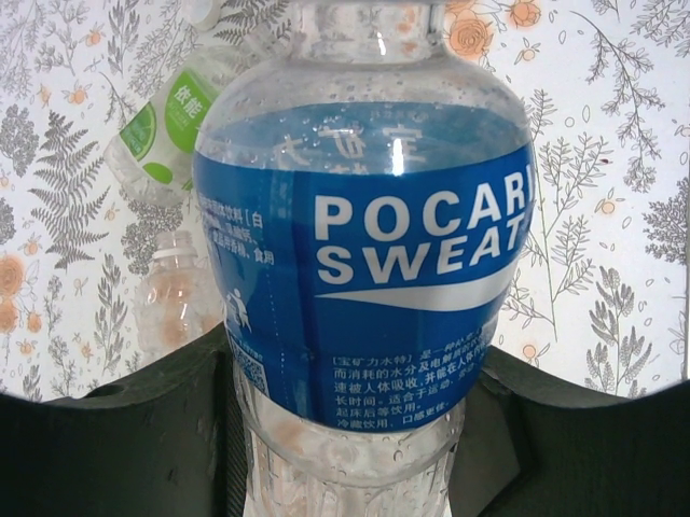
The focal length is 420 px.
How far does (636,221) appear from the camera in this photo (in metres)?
0.268

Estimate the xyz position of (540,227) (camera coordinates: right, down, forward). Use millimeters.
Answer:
(135, -21, 284)

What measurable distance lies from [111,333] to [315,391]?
1.237 feet

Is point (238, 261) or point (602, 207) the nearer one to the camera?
point (238, 261)

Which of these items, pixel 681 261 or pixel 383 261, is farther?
pixel 681 261

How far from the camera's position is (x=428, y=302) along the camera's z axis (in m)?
0.061

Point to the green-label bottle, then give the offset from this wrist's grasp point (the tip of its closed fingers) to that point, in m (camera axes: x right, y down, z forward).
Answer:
(162, 129), offset (-0.132, -0.114, 0.158)

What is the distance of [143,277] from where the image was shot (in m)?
0.375

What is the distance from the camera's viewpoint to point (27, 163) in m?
0.422

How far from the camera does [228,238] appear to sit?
0.215ft

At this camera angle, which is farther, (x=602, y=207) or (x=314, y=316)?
(x=602, y=207)

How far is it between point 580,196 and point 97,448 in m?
0.302

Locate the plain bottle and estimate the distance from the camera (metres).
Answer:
[173,303], 0.365 metres

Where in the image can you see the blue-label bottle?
[367, 269]

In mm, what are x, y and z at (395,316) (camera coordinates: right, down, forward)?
(8, 8, 61)

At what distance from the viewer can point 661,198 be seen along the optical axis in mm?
265

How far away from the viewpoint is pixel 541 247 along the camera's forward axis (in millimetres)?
284

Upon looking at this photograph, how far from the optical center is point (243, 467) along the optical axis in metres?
0.113

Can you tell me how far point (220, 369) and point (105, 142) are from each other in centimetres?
38.0

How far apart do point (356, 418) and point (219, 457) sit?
0.043 metres
